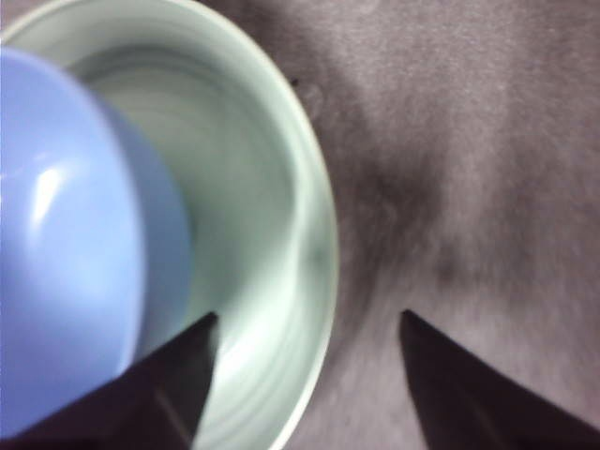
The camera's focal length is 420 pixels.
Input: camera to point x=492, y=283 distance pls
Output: roughly 13.8 cm
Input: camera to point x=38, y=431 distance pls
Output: roughly 6.8 cm
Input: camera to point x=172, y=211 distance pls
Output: roughly 13.4 cm
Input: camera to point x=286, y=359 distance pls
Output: roughly 14.7 cm
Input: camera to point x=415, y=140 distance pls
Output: roughly 14.8 cm
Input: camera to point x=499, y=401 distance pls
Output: roughly 7.6 cm
